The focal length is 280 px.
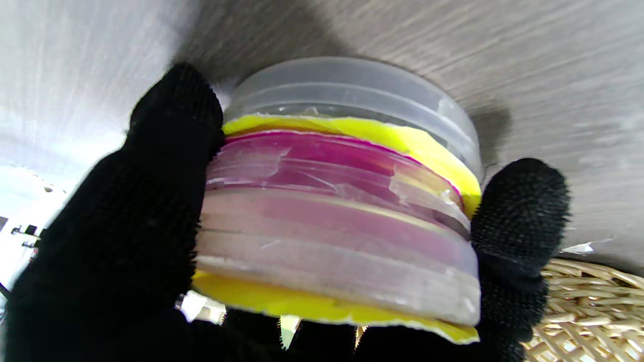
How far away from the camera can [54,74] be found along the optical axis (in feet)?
0.304

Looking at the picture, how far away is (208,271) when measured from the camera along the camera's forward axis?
0.064 m

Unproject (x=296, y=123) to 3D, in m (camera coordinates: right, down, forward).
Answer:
(-0.004, -0.017, 0.067)

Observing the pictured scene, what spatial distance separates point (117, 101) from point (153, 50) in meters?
0.040

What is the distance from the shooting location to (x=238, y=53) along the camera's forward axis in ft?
0.224

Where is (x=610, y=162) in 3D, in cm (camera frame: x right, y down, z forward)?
(8.3, -0.8, 7.6)

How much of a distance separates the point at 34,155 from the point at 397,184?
238mm

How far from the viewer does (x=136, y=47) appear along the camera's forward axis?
0.073 meters

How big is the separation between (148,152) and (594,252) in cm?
19.8

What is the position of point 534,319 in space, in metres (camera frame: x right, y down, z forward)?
(0.061, 0.035, 0.075)

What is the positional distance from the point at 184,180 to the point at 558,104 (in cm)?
8.8

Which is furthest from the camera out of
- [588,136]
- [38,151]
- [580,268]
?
[38,151]

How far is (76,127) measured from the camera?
0.422 feet

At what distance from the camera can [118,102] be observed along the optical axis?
0.100 metres

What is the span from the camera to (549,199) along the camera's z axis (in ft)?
0.220

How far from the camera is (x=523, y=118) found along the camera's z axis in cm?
6.8

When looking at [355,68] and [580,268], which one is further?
[580,268]

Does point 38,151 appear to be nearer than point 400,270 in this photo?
No

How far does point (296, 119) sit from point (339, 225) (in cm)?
2.8

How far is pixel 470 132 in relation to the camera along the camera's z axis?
73mm

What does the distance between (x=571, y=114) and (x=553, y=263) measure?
12.7 centimetres

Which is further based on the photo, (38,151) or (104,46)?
(38,151)

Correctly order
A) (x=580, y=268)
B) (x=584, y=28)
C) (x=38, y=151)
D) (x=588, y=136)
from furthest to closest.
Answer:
(x=38, y=151) > (x=580, y=268) > (x=588, y=136) > (x=584, y=28)
